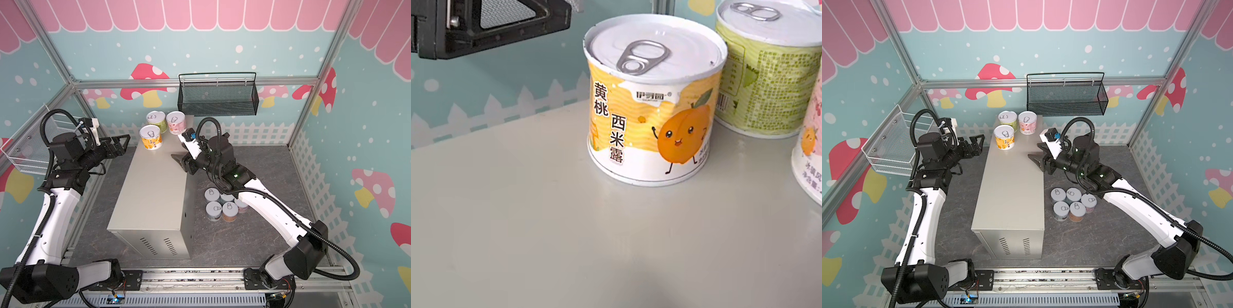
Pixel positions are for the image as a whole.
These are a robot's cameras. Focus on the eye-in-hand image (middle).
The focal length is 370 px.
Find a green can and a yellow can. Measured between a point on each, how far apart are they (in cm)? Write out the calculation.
Green can: at (773, 84), depth ~ 21.5 cm
Yellow can: at (655, 112), depth ~ 17.2 cm
Difference across the image ~ 7.2 cm
Depth difference = 21.5 - 17.2 = 4.3 cm
Distance = sqrt(difference across the image**2 + depth difference**2) = sqrt(7.2**2 + 4.3**2) = 8.4 cm
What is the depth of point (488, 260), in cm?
16.0
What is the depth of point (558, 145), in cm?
22.4
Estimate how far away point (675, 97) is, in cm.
16.9
